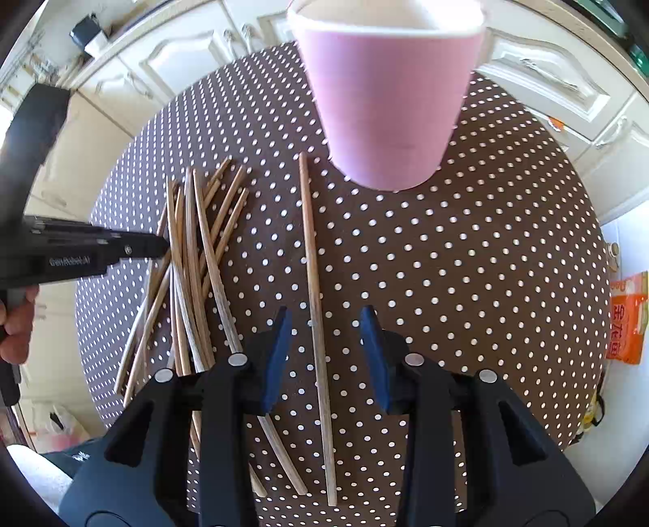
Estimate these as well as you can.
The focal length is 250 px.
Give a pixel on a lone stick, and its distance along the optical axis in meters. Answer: (312, 284), 0.127 meters
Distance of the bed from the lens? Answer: not in the image
